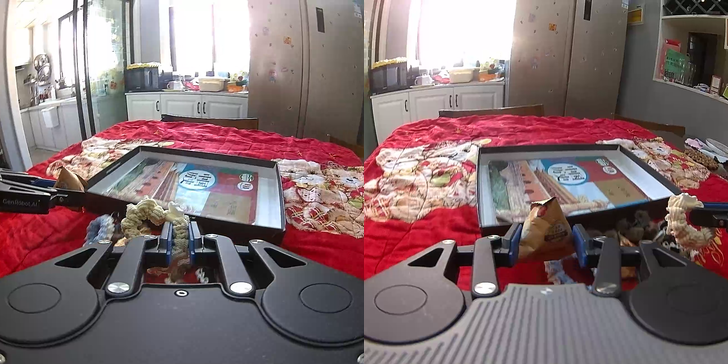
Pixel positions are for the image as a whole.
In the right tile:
[INFO] the scrunchie at x=681, y=216 camera depth: 0.159 metres
[INFO] camera depth of the point at x=708, y=160: 0.609 metres
[INFO] camera depth of the point at x=691, y=79: 1.042 metres
[INFO] the shallow black box at x=642, y=164 depth (from camera): 0.401 metres
[INFO] the tan paper snack packet at x=545, y=227 vs the point at x=647, y=133 farther: The point at x=647, y=133
